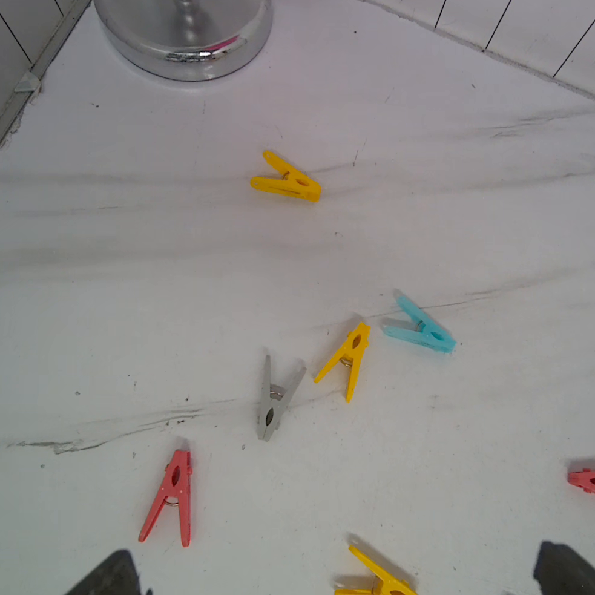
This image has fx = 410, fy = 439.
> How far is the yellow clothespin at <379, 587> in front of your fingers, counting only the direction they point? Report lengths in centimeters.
10.6 centimetres
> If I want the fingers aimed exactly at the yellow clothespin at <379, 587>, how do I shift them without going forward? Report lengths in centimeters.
Right: 3.6 centimetres; down: 17.4 centimetres
